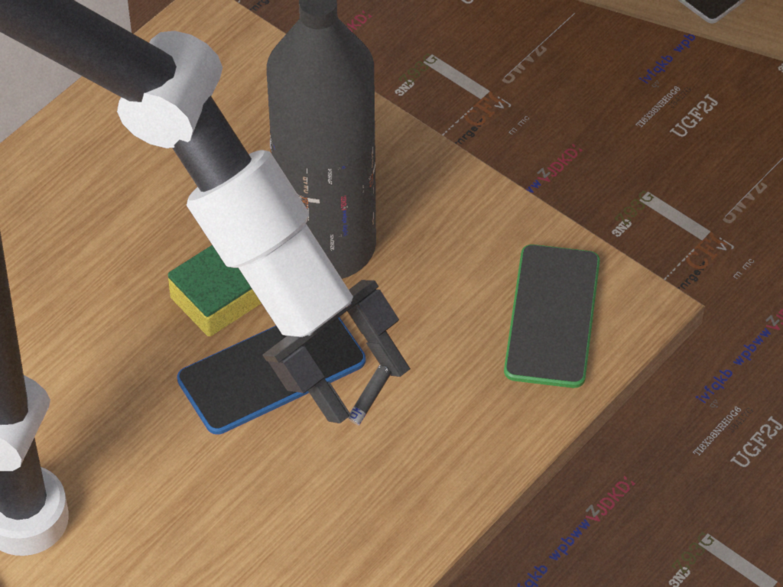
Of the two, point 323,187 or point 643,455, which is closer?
point 323,187

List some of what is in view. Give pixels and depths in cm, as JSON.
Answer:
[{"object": "phone", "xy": [552, 316], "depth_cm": 224.0}, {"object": "bottle", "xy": [327, 131], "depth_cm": 210.9}]

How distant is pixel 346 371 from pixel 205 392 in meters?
0.121

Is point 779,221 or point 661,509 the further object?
point 779,221

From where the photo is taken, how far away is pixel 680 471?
124.37 inches

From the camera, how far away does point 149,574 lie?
2.099 m

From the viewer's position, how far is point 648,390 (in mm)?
3230

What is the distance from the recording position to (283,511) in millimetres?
2134

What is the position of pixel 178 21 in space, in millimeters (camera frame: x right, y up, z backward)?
(-201, 258, -2455)

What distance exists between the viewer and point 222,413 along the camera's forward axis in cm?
218.1

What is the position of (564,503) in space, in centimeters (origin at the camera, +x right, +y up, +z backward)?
(20.9, -25.3, -313.3)

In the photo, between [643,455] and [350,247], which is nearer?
[350,247]

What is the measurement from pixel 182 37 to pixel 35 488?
0.480 meters

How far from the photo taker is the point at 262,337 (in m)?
2.227

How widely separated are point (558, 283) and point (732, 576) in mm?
918

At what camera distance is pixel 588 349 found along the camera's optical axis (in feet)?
7.286

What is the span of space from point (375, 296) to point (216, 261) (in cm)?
46.7

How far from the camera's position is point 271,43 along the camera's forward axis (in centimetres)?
243.8
